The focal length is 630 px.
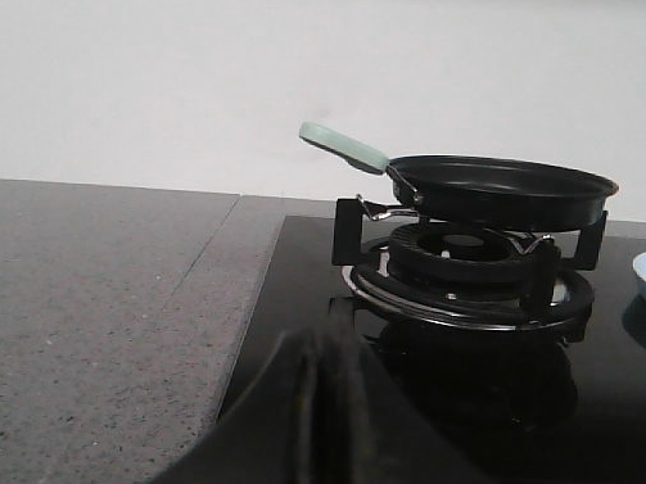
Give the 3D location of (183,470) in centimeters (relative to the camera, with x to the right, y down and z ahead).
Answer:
(-1.5, 2.4, 6.8)

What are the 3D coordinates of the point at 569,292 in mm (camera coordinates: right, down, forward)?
(179, 36, 458)

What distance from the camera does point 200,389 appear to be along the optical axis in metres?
0.325

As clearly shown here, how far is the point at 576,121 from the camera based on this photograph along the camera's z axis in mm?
713

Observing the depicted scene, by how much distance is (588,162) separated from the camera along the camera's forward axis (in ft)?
2.386

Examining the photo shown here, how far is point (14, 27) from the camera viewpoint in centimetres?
69.8

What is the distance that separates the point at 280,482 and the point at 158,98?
704 millimetres

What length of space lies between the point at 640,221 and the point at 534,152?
0.510ft

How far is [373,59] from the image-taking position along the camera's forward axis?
0.698 m

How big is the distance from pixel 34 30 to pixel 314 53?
12.15 inches

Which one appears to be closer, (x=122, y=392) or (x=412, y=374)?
(x=122, y=392)

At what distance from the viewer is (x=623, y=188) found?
0.736 m

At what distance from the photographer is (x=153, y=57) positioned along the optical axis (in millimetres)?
704

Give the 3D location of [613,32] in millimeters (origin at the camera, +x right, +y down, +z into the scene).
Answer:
(314, -227, 682)

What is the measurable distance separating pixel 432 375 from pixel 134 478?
0.165 m

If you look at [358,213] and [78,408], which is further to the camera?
[358,213]

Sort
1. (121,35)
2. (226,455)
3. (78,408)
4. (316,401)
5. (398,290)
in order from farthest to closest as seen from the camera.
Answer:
(121,35) > (398,290) > (78,408) > (316,401) > (226,455)

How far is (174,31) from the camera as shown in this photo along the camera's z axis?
695 millimetres

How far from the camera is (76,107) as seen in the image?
28.50 inches

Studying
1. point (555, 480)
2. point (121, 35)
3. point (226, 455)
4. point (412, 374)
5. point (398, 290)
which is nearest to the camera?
point (226, 455)

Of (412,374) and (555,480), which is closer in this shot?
(555,480)

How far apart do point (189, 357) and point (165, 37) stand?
458 mm

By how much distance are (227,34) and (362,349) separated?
2.122 ft
